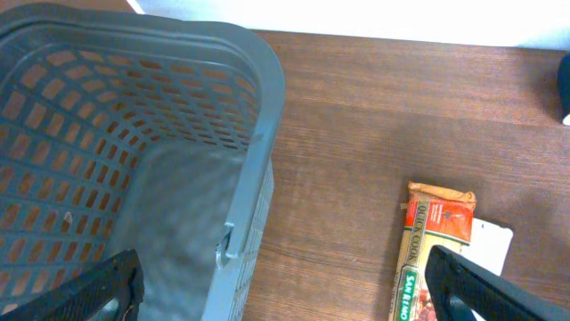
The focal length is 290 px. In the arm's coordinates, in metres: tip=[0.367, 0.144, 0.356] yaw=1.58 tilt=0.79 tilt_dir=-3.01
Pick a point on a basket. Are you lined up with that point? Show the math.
Basket: pixel (143, 94)
Going straight down, the gripper lands at: (314, 261)
Offset right in the picture: about -0.201 m
Offset up in the picture: about 0.195 m
Picture right, in the arm's axes = (cos(yaw), sin(yaw)) = (cos(1.58), sin(1.58)) = (-0.009, 1.000)
Picture up, in the arm's axes = (-sin(yaw), cos(yaw)) = (-1.000, -0.009)
Move = offset right * picture right + offset up * picture up = -0.201 * (-0.009, 1.000) + 0.195 * (-1.000, -0.009) = (-0.193, -0.203) m
New position = tip + move = (0.367, 0.144) + (-0.193, -0.203) = (0.174, -0.059) m
Distance to move = sqrt((-0.193)^2 + (-0.203)^2) = 0.280 m
Lined up (within 0.02 m)? 0.280 >= 0.02, so no
